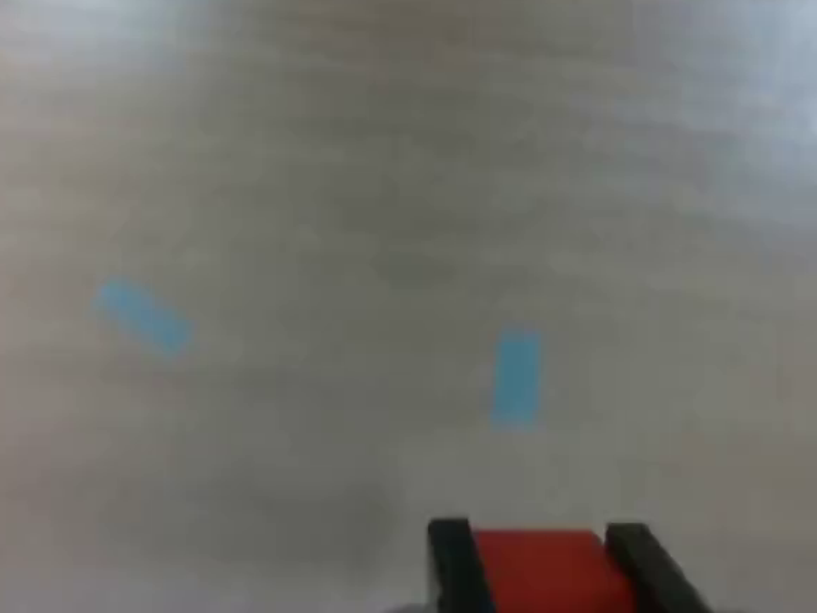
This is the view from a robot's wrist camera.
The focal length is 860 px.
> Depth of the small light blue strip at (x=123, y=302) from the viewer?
About 21 cm from the camera.
